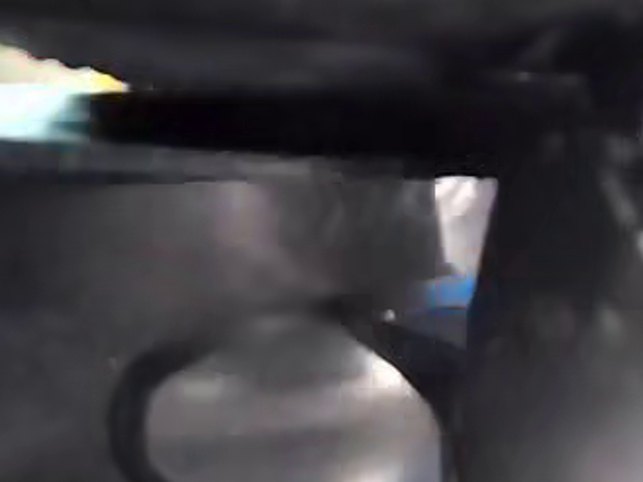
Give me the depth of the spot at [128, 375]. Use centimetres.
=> Looks like 16.4 cm.
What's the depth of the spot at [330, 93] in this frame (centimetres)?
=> Looks like 6.5 cm.
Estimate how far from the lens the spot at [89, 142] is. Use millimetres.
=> The depth is 73 mm.
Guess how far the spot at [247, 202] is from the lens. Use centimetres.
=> Roughly 15.5 cm.
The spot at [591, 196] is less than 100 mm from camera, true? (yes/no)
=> Yes
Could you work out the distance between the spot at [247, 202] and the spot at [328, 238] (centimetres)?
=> About 2.3 cm apart.
